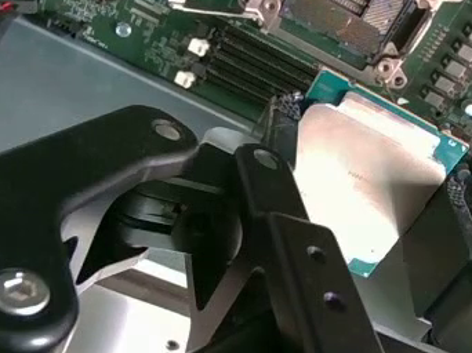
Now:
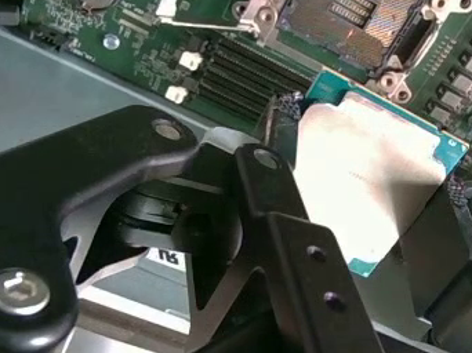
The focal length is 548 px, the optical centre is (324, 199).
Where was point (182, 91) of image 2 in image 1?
[191, 76]
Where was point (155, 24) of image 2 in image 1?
[164, 12]
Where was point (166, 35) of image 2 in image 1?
[175, 22]
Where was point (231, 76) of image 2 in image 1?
[236, 62]
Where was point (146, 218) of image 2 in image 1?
on the gripper
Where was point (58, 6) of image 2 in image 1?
out of view
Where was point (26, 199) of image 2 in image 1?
on the gripper
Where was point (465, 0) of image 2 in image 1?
out of view
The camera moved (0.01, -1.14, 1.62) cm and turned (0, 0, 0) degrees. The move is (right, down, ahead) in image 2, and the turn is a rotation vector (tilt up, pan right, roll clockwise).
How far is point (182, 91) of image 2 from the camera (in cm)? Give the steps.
Match in image 1: (191, 76)
Lens distortion: small
Corrected for the turn = (191, 76) rotated by (0, 0, 0) degrees = (191, 76)
Parallax in y = 76 - 91 = -15 px
Pixels from centre = 76 - 199 = -123 px
Depth = (focal length * move down - pixels from centre * move ahead) / parallax = (548 * (-1.14) - (-123) * 1.62) / (-15) = (-624.72 - (-199.26)) / (-15) = -425.46 / (-15) = 28.4 cm
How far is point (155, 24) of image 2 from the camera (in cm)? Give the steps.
Match in image 1: (164, 12)
Lens distortion: small
Corrected for the turn = (164, 12) rotated by (0, 0, 0) degrees = (164, 12)
Parallax in y = 12 - 24 = -12 px
Pixels from centre = 12 - 199 = -187 px
Depth = (focal length * move down - pixels from centre * move ahead) / parallax = (548 * (-1.14) - (-187) * 1.62) / (-12) = (-624.72 - (-302.94)) / (-12) = -321.78 / (-12) = 26.8 cm
